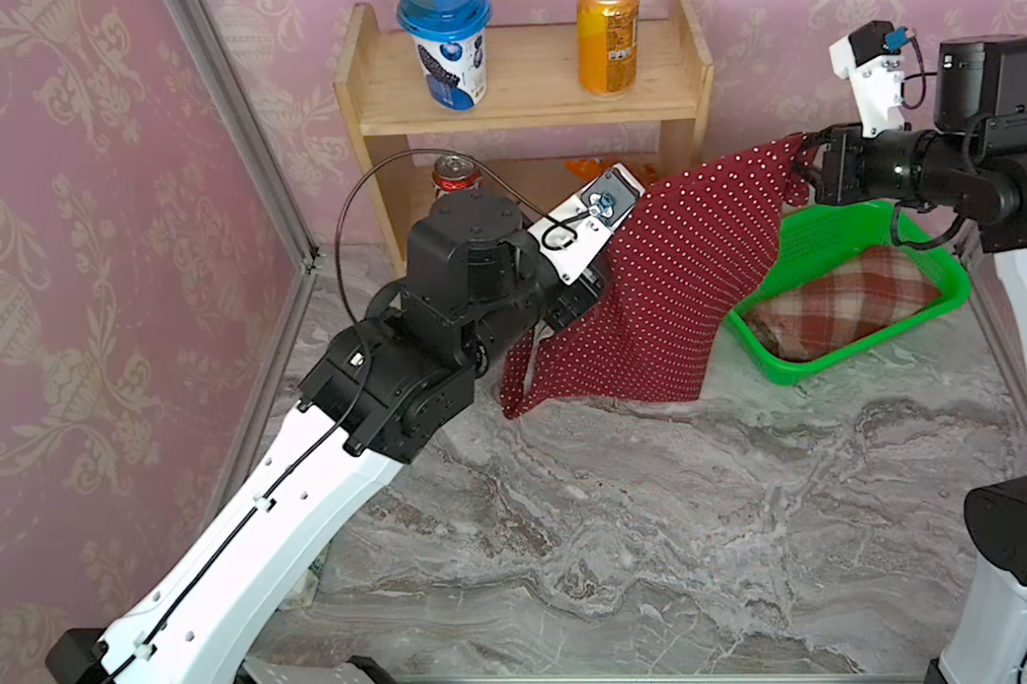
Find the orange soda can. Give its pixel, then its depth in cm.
(609, 7), 70.2 cm
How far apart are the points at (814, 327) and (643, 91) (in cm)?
45.7
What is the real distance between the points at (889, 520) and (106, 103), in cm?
107.6
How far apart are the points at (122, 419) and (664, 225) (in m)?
0.669
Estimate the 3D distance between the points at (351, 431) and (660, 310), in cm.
40.5
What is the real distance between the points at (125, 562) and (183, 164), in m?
0.501
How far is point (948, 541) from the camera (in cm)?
90.2
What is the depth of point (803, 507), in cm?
92.9
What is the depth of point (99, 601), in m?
0.778
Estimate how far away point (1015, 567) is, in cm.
51.5
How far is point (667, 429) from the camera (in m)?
1.004
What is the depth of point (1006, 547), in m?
0.519
